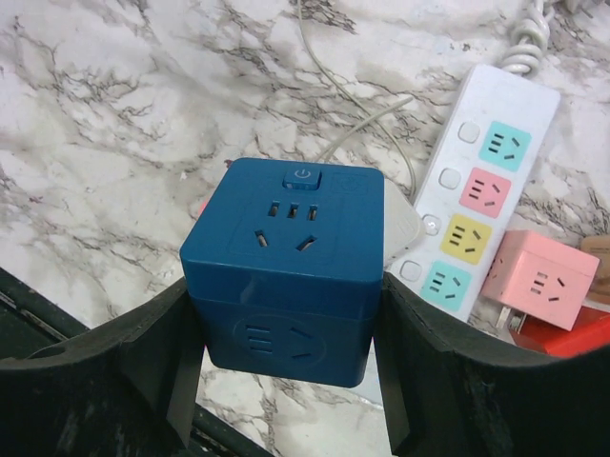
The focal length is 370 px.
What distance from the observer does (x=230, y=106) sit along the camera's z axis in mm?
356

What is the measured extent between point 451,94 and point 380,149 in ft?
0.269

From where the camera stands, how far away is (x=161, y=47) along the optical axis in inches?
14.26

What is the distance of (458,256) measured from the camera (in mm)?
309

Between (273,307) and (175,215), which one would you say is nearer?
(273,307)

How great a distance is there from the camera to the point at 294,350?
0.124 m

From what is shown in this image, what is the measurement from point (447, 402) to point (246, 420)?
33.1cm

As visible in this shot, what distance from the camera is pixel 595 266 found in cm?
27.4

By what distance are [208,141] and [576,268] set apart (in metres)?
0.326

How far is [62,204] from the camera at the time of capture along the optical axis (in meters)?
0.366

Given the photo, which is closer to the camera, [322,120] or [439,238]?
[439,238]

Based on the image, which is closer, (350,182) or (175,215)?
(350,182)

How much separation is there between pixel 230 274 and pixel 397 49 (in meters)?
0.320

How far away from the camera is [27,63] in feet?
1.219

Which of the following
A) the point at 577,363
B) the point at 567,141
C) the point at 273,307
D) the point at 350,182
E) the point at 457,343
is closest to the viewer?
the point at 577,363

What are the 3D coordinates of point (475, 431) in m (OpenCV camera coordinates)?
(0.027, 0.033, 0.060)

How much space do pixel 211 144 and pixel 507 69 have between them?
27.2 cm

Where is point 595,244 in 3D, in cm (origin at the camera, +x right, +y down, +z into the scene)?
(24.1, 1.1, 31.0)

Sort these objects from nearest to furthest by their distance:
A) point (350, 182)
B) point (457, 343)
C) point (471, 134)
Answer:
point (457, 343), point (350, 182), point (471, 134)

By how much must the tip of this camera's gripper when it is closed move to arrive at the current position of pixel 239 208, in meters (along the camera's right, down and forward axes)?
(-0.016, -0.027, -0.027)

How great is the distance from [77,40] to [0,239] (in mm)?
214

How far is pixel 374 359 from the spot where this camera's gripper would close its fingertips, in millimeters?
195

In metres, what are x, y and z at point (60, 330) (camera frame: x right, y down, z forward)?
(-0.245, 0.099, 0.366)

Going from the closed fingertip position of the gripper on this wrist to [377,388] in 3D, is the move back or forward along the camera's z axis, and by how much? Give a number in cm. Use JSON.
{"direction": "forward", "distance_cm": 16.2}

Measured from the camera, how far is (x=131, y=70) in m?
0.364

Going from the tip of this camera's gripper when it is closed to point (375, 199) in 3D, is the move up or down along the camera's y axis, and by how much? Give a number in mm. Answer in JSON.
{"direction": "up", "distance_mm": 30}

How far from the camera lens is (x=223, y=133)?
356mm
